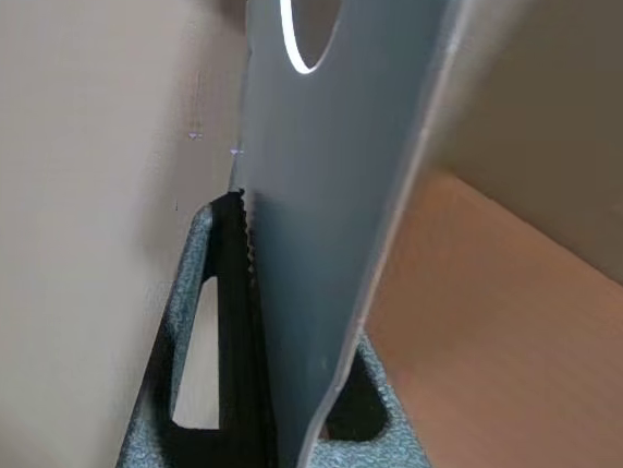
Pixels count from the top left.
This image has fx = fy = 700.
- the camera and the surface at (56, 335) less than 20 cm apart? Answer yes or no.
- no
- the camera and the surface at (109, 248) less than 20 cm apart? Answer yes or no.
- no
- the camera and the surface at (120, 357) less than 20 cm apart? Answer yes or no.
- no
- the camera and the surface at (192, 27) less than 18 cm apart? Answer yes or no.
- no
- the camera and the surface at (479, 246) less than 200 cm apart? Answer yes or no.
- yes
